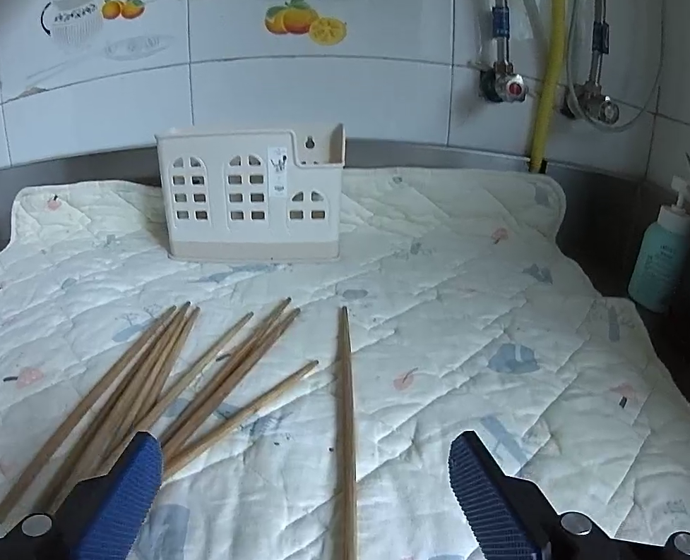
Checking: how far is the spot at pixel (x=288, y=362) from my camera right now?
313mm
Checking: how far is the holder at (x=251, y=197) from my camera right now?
432mm
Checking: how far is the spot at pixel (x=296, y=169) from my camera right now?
422mm
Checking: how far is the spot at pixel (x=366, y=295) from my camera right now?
406mm
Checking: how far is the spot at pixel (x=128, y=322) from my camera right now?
346mm
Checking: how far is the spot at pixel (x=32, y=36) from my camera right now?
442mm
